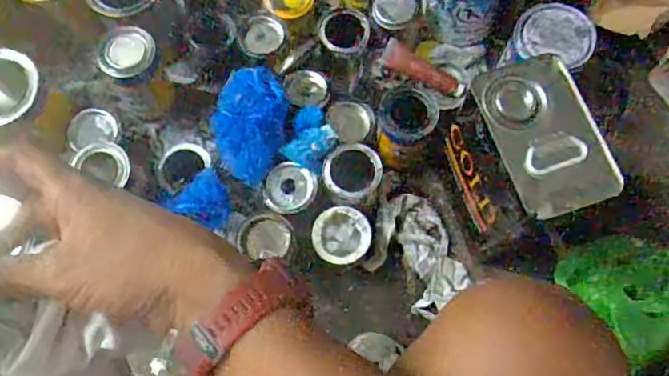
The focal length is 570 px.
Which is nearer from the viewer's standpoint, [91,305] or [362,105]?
[91,305]

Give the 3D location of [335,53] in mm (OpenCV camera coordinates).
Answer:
(2, -194, 812)

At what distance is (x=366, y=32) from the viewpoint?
796 mm

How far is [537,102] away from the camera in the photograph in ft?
1.91

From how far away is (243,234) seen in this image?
0.70 m

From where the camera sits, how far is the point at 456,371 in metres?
0.34

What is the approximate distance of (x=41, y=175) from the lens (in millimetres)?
318

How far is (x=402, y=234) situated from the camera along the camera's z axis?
773 millimetres

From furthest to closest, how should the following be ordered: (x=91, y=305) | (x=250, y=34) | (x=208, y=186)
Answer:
(x=250, y=34) → (x=208, y=186) → (x=91, y=305)

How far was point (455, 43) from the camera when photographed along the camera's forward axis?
2.667 ft

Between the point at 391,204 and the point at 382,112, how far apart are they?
0.12 meters

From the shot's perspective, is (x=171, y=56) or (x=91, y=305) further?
(x=171, y=56)

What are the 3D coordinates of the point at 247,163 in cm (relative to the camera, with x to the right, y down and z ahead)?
(-11.2, -3.2, 73.2)

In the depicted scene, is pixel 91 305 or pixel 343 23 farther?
pixel 343 23

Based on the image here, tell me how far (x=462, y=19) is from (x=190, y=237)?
1.995 ft

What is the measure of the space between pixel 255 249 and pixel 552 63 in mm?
397

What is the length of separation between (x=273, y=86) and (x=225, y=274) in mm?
469

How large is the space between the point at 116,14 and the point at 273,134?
26.1cm

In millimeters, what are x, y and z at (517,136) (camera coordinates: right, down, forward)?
(194, -55, 601)

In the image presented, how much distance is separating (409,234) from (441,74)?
220 millimetres

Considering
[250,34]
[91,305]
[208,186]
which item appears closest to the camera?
[91,305]

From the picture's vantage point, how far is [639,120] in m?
0.88

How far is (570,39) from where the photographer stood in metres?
0.73
